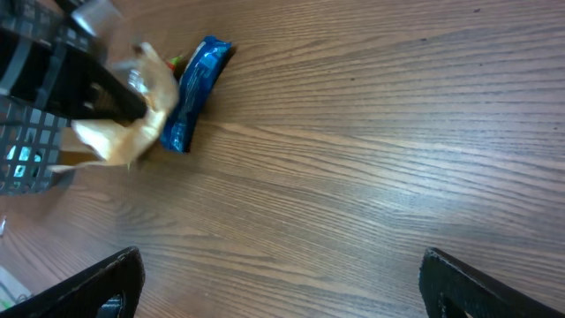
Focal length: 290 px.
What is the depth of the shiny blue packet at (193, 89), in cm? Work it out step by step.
Real size ~ 18.7 cm
Opposite edges: (170, 149), (215, 38)
Apparent size = sqrt((215 - 170)**2 + (149 - 38)**2) = 120 px
Distance = focal length * real size / apparent size = 290 * 18.7 / 120 = 45.2 cm
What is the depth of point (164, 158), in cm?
48.5
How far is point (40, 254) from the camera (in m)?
0.650
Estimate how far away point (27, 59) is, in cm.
25.3
